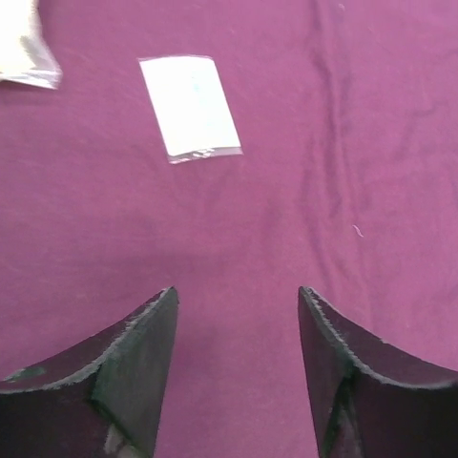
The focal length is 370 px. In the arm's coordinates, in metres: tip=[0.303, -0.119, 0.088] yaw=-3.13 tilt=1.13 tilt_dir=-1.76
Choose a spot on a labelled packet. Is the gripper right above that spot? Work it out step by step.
Labelled packet: at (183, 83)
Where the gripper would land: (193, 303)
Error right in the picture ≈ -0.013 m
Error up in the picture ≈ 0.140 m
Picture right, in the arm's axes = (cos(yaw), sin(yaw)) = (cos(-3.13), sin(-3.13)) = (-1.000, -0.012)
Picture up, in the arm's axes = (-sin(yaw), cos(yaw)) = (0.012, -1.000)
Move = error right × picture right + error up × picture up = -0.013 × (-1.000, -0.012) + 0.140 × (0.012, -1.000) = (0.015, -0.140) m
Goal = tip + move = (0.303, -0.119) + (0.015, -0.140) = (0.318, -0.259) m
Distance to move = √(0.015² + (-0.140)²) = 0.141 m
Lined up (within 0.02 m)? 0.141 ≥ 0.02, so no
